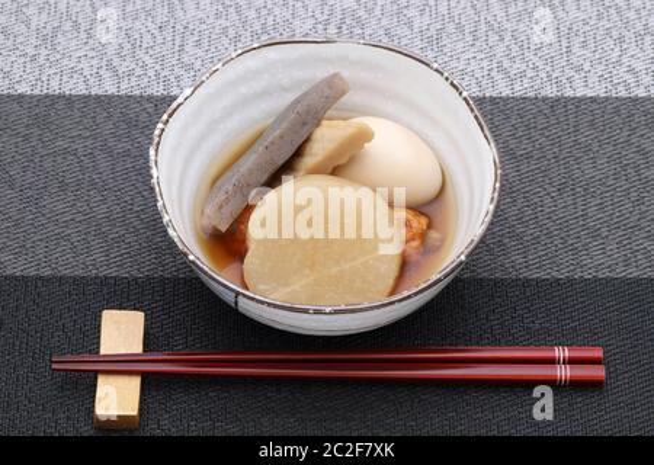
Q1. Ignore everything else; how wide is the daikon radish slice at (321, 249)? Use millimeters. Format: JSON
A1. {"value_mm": 62}

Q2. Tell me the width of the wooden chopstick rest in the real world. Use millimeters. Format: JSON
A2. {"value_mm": 16}

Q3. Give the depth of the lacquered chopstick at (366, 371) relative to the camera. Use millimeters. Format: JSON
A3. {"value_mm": 732}

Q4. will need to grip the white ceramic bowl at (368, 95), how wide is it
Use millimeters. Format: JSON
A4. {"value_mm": 147}

